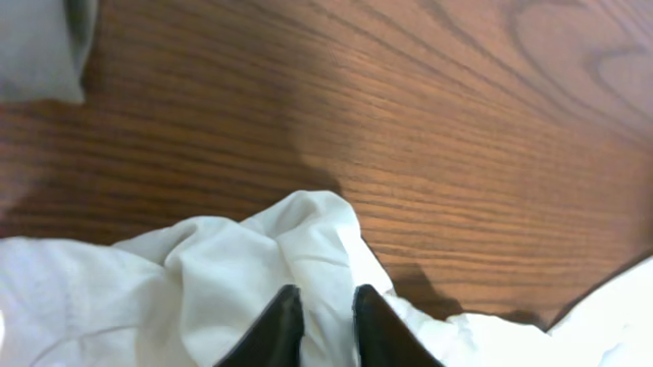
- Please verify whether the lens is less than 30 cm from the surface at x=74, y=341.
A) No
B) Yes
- B)
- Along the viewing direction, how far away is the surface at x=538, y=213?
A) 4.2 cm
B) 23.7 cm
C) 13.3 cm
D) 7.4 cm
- B)
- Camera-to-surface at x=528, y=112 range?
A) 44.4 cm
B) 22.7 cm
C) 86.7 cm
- B)
